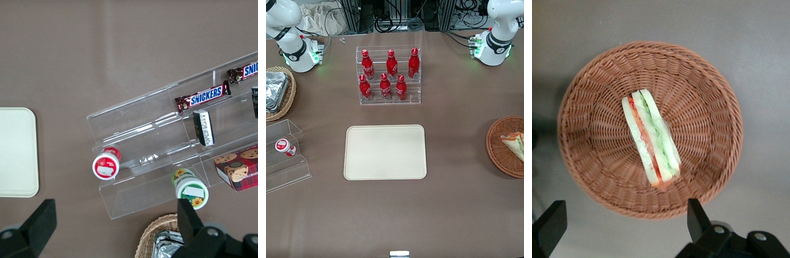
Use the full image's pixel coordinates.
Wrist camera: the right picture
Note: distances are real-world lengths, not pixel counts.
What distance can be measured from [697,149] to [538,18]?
348 millimetres

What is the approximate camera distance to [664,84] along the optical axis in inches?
13.82

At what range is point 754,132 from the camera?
1.242ft

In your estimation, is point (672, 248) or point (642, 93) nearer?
point (642, 93)

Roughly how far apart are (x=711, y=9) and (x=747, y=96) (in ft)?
0.50

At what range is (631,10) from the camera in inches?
13.23

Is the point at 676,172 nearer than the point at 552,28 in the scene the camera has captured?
Yes

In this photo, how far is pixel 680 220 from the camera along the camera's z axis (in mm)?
428

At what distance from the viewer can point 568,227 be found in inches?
17.38

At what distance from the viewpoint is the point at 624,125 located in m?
0.37

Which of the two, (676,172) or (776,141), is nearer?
(676,172)

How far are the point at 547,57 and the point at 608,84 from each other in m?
0.12

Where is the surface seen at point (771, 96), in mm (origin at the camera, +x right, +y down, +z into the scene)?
(191, -56, 362)

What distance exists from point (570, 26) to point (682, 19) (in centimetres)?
18.6

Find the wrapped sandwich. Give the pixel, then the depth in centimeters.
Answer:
(651,139), 28.8 centimeters

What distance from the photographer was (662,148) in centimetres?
28.3

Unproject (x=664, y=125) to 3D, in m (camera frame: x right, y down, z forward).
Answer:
(0.004, -0.004, 0.302)

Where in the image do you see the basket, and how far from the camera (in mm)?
[709,107], 359 mm

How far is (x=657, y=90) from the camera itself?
35.3cm
